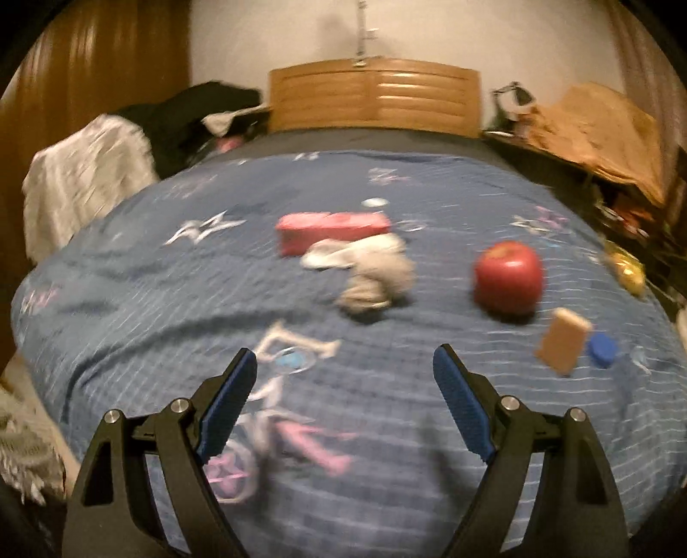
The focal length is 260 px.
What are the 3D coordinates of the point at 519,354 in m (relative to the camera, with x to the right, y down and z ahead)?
(0.151, 0.063, 0.189)

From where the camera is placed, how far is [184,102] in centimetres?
123.4

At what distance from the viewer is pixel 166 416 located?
61 mm

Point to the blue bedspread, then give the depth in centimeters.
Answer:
[180,292], 25.9 centimeters

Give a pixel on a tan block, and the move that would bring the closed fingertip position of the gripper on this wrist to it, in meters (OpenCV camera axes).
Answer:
(563, 341), offset (0.179, 0.013, 0.029)

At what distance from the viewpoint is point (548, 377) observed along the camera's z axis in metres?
0.164

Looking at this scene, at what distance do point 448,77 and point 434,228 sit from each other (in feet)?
5.410

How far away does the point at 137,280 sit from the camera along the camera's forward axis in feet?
0.924

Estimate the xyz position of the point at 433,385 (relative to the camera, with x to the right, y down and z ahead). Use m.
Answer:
(0.064, 0.076, 0.178)

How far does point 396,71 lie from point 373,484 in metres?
1.972

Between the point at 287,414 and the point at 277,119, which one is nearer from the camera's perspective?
the point at 287,414

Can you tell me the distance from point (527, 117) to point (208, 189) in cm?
182.2

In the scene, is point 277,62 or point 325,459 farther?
point 277,62

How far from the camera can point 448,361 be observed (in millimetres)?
99

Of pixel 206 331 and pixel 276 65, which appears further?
pixel 276 65

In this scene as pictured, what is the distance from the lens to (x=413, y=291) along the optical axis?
265mm

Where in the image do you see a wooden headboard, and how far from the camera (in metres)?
[373,97], 1.450 metres

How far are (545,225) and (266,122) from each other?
74.54 inches

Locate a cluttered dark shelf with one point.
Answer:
[609,189]

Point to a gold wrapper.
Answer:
[627, 268]

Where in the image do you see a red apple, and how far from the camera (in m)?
(508, 277), 0.209 m

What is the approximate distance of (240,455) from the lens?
0.422 feet

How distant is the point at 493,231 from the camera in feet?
1.210
